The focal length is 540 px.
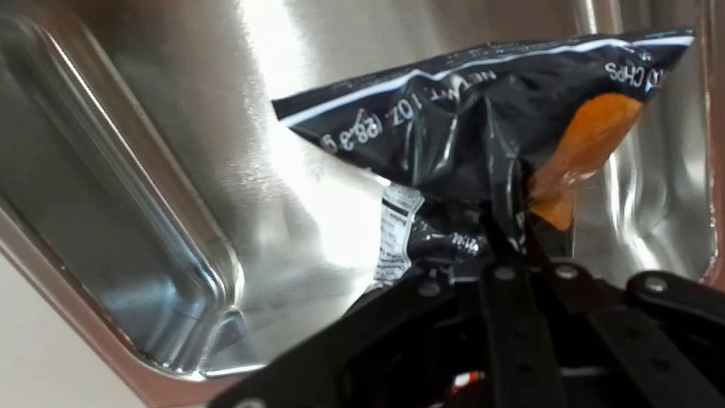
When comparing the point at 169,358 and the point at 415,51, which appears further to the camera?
the point at 169,358

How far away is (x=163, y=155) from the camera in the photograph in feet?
1.459

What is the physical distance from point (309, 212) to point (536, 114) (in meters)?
0.348

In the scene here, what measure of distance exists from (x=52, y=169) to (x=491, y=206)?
1.198 feet

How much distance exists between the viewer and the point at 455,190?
0.138 meters

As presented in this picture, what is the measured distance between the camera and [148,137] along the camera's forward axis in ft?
1.426

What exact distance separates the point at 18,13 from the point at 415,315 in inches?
14.97

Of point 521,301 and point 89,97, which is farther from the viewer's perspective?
point 89,97

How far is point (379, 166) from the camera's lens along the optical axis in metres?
0.138

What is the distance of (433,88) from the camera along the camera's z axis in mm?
132

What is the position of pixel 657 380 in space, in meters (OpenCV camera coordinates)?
(0.045, 0.027, 0.080)

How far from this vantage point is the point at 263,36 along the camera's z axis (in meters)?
0.383

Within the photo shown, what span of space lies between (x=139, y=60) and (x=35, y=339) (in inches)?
9.37

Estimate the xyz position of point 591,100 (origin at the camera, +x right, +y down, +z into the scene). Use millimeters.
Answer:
(56, -25, 128)

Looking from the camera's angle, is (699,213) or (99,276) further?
(99,276)

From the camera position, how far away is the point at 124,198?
441mm

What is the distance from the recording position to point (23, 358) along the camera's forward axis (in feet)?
1.558

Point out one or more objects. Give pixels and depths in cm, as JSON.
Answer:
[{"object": "crinkled black pack", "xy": [461, 130], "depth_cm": 13.3}]
